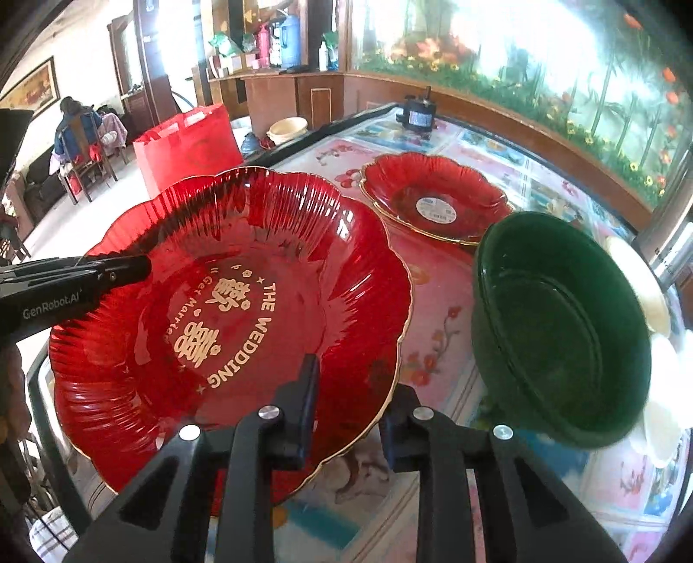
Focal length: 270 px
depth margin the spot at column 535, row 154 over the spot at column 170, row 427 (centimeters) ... 29.8
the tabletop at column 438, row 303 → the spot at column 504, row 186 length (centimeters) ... 25.5
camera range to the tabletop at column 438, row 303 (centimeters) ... 20.0
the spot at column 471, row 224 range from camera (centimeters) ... 25.4
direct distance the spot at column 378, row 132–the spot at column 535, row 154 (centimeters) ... 35.2
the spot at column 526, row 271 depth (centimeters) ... 20.8
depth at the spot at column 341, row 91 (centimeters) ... 107.5
